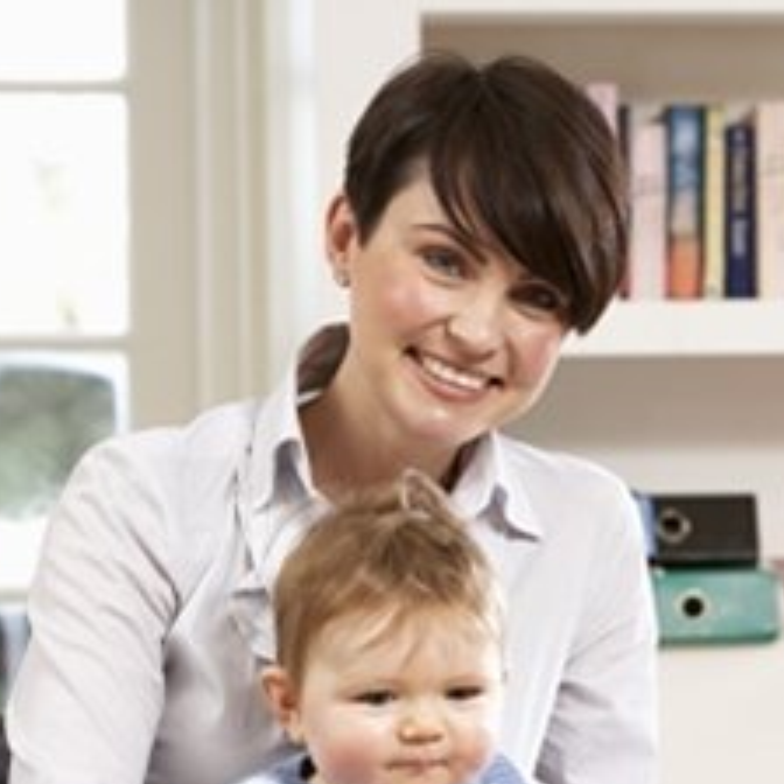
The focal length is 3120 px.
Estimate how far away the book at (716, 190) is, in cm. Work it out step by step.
Opposite edges: (716, 104), (712, 299)
Actual size ≈ 23.4 cm
Size in the image = √((716 - 712)² + (299 - 104)²) = 195 px
Depth = focal length × actual size / size in the image = 3120 × 23.4 / 195 = 374.4 cm
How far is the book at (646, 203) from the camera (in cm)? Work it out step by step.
Opposite edges: (646, 105), (645, 302)
Actual size ≈ 23.5 cm
Size in the image = √((646 - 645)² + (302 - 105)²) = 197 px
Depth = focal length × actual size / size in the image = 3120 × 23.5 / 197 = 372.2 cm
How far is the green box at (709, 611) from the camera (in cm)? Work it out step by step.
Opposite edges: (655, 608), (782, 607)
Actual size ≈ 15.1 cm
Size in the image = √((782 - 655)² + (608 - 607)²) = 127 px
Depth = focal length × actual size / size in the image = 3120 × 15.1 / 127 = 371.0 cm
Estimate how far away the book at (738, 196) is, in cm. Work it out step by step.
Opposite edges: (740, 117), (740, 299)
Actual size ≈ 21.9 cm
Size in the image = 299 - 117 = 182 px
Depth = focal length × actual size / size in the image = 3120 × 21.9 / 182 = 375.4 cm
